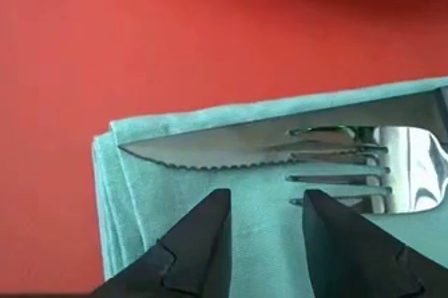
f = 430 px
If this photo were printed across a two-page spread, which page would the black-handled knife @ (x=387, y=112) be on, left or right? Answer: right
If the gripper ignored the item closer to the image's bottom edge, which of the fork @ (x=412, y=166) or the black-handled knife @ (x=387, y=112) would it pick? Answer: the black-handled knife
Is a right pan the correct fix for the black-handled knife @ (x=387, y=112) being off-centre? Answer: yes
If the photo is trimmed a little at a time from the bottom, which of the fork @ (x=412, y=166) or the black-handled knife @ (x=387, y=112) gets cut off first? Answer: the fork
